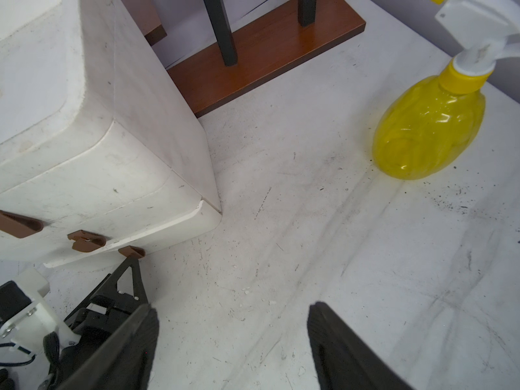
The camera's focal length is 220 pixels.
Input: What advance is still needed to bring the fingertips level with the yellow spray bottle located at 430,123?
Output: ~16.4 cm
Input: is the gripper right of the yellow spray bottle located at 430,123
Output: No
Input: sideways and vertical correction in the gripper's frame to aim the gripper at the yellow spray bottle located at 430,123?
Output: Right: 20.1 cm; up: 4.6 cm
